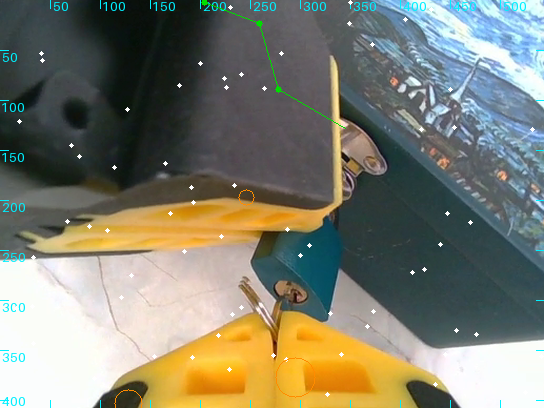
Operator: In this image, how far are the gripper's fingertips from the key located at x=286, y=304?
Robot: about 0.009 m
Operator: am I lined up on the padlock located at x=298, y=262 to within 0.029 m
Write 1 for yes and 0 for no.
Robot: 1
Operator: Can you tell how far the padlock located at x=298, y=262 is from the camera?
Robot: about 0.095 m
